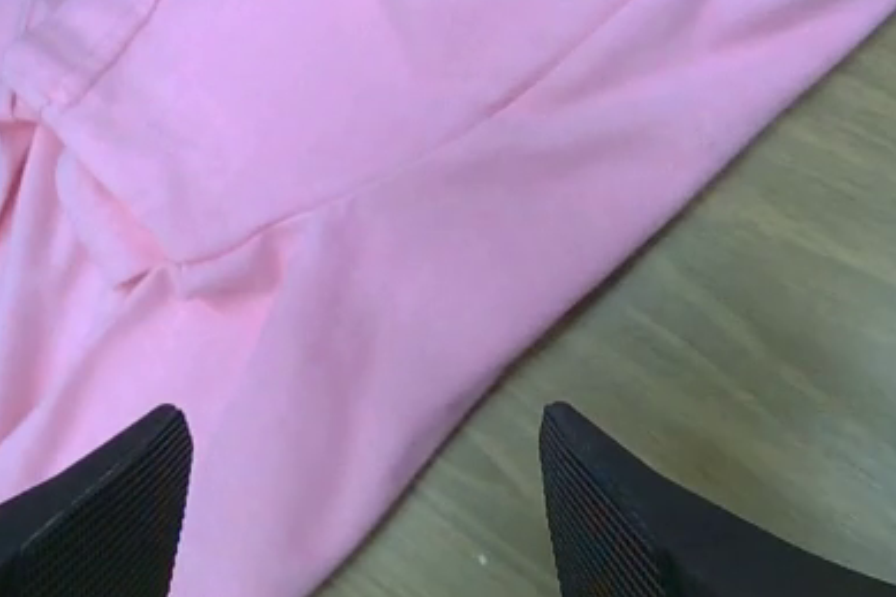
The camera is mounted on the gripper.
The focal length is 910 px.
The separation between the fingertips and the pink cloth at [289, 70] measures 135 millimetres.
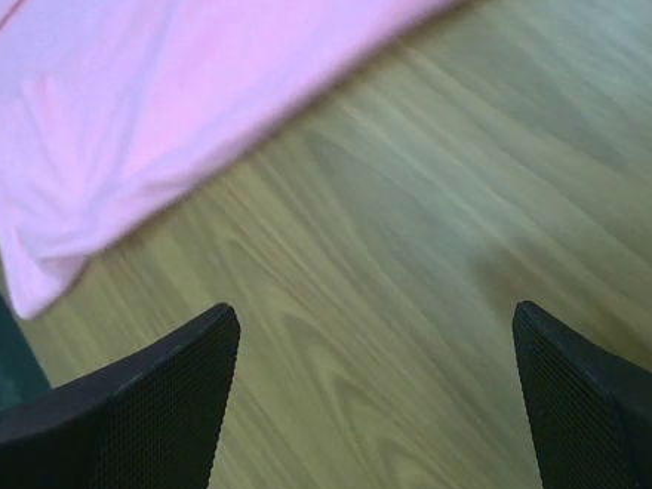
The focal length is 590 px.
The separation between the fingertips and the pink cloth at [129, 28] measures 224 millimetres.
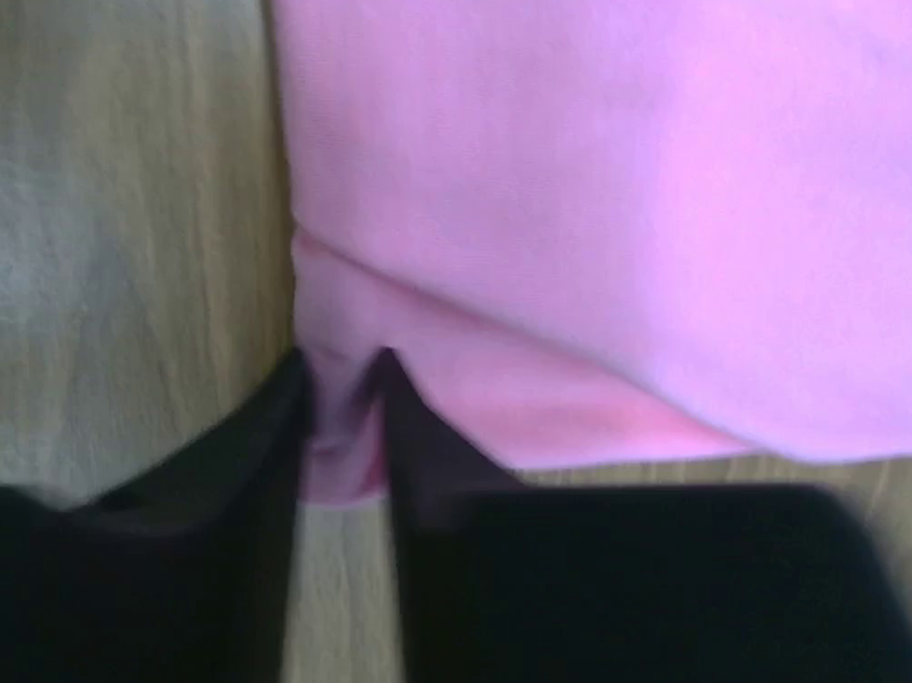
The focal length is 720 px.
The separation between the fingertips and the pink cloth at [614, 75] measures 80 millimetres.
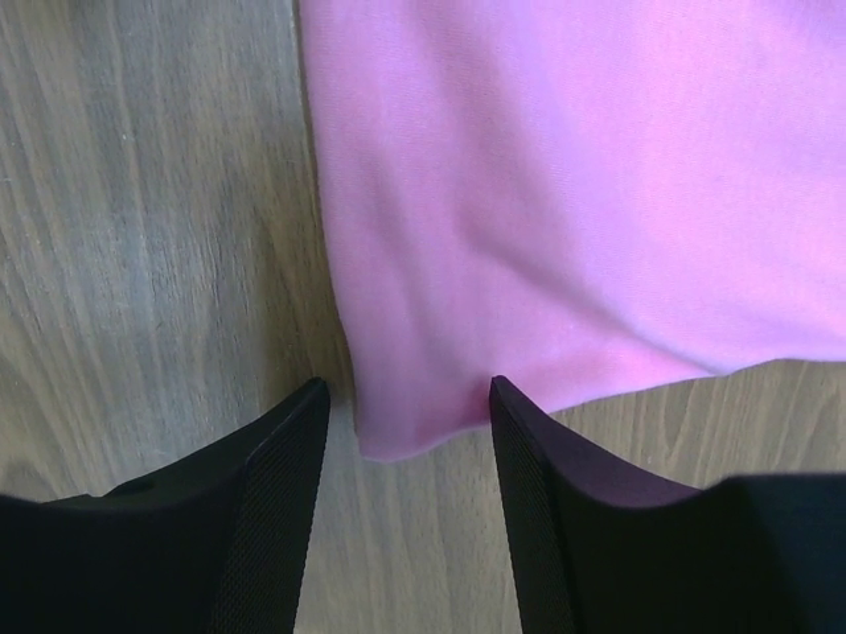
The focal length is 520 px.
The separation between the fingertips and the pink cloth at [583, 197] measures 73 millimetres.
